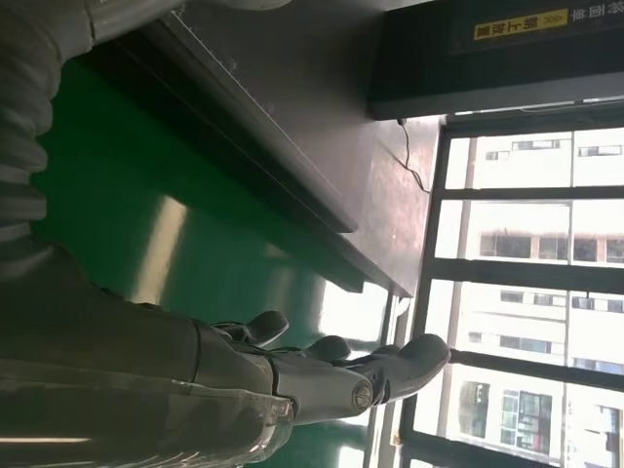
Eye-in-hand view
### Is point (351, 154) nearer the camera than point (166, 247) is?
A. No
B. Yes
A. No

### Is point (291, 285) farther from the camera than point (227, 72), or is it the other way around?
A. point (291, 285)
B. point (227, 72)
A. point (291, 285)

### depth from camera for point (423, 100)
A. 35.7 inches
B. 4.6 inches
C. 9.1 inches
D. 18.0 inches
D. 18.0 inches

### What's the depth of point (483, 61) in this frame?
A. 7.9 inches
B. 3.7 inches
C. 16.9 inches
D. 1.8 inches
C. 16.9 inches

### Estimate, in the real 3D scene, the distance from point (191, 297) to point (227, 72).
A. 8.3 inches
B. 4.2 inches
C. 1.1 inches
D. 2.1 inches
A. 8.3 inches

